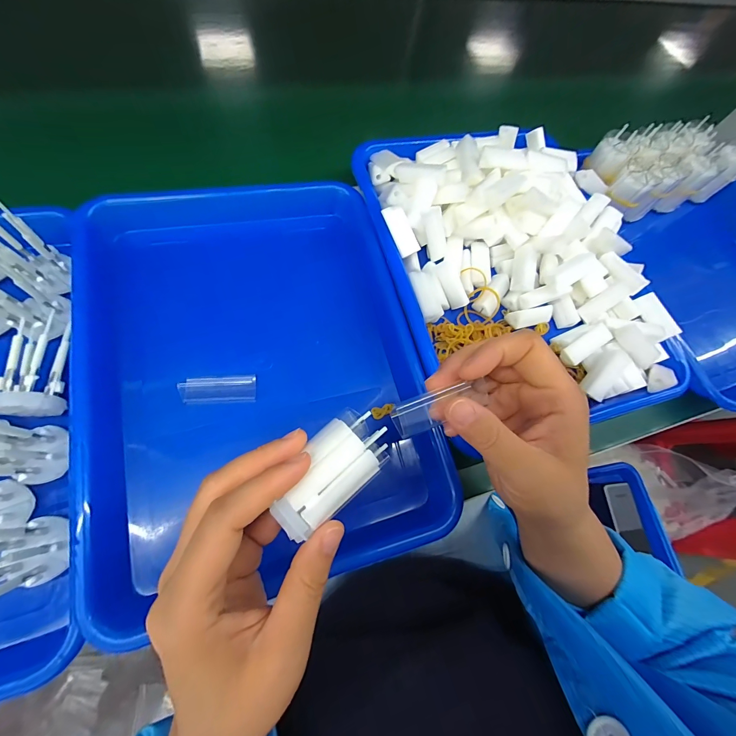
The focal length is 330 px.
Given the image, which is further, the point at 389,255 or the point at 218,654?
the point at 389,255

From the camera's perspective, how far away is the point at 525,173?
303mm

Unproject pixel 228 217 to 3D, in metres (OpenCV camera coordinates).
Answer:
(-0.139, -0.150, 0.330)

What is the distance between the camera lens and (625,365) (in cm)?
29.2

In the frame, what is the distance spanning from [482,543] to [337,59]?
1.79 metres

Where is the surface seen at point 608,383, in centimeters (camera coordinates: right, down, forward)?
(21.2, 1.4, 29.1)

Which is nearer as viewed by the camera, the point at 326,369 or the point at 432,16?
the point at 326,369

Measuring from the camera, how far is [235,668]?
0.14m

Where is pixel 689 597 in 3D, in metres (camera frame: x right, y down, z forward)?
(0.225, 0.161, 0.231)

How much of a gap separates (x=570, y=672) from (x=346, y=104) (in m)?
1.87

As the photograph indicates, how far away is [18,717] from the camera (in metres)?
0.50

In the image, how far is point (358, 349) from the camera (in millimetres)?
307

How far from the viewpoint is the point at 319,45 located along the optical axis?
1351mm

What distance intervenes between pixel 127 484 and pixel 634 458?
1225mm

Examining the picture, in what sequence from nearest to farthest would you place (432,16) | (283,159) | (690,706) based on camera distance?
(690,706)
(432,16)
(283,159)

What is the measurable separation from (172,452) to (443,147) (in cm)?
37.5

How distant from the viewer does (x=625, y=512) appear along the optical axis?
1.783 feet

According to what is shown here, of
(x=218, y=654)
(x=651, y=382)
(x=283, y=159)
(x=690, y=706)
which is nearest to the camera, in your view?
(x=218, y=654)

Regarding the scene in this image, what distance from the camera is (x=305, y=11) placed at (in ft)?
4.15

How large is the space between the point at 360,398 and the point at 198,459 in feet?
0.46

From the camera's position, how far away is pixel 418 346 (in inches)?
10.97

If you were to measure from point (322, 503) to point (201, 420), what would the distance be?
0.511ft

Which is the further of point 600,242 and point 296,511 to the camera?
point 600,242
